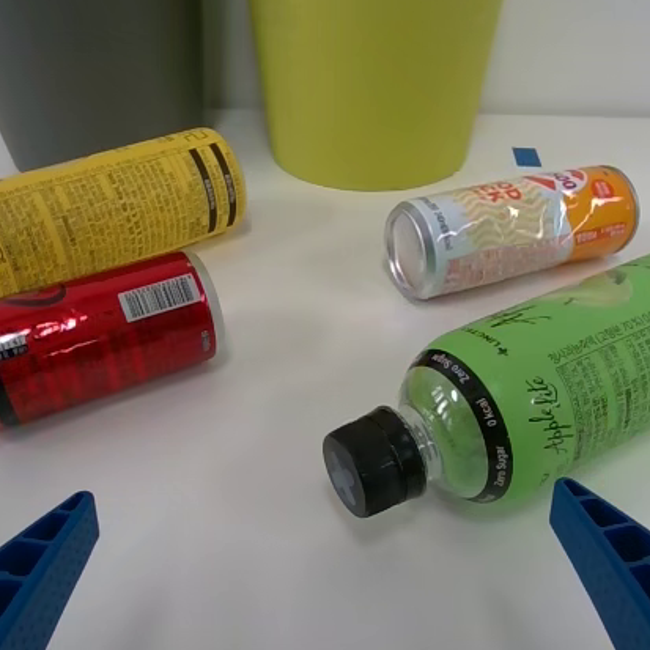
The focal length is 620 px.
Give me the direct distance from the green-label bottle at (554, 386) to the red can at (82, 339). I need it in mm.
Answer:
177
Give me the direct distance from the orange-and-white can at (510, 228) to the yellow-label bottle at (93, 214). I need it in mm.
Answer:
216
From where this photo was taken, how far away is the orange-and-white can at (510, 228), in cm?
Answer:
31.4
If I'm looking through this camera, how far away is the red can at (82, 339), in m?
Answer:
0.244
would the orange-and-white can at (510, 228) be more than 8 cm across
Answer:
No.
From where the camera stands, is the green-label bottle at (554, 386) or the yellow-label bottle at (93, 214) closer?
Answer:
green-label bottle
